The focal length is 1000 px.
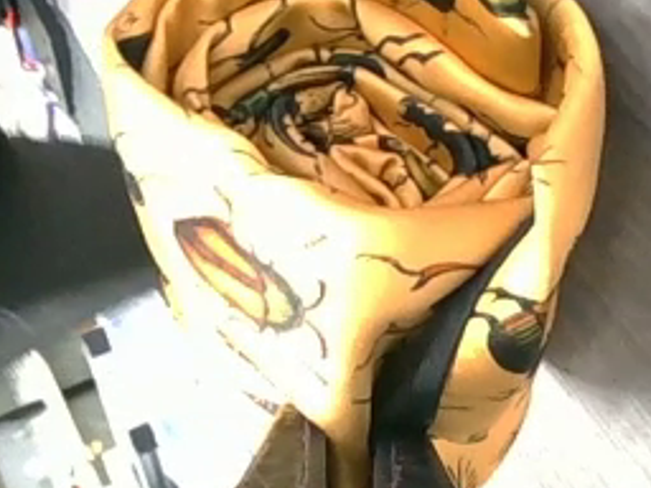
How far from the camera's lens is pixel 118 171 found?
0.224 m

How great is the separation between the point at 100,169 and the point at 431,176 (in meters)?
0.117

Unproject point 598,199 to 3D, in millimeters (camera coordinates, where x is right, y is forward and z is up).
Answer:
(39, 140, 6)

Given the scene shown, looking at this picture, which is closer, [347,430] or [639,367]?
[347,430]

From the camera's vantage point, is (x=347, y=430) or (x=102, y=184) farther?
(x=102, y=184)

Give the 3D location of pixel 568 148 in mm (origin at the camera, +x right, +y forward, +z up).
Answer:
(27, 111, 11)

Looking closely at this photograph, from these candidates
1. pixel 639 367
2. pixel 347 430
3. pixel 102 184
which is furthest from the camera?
pixel 102 184

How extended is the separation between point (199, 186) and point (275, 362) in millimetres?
24

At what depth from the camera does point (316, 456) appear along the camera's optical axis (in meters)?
0.119

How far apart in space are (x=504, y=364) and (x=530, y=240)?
0.016 metres

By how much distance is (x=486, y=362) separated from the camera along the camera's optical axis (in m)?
0.115

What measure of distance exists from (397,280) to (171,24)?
0.158 feet

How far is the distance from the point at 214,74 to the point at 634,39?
0.175 ft

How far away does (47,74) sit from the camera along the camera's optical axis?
0.574m

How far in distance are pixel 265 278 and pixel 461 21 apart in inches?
1.66

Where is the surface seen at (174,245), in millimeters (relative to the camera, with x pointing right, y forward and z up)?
(-20, 134, 0)

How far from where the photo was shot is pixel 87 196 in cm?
21.9

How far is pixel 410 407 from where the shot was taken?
11.8cm

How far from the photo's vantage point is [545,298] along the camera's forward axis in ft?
0.364

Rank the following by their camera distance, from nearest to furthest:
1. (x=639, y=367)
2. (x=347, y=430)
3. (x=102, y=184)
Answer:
(x=347, y=430) → (x=639, y=367) → (x=102, y=184)

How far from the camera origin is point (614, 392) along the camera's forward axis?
15.5 centimetres

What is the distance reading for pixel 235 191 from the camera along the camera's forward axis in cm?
11.7
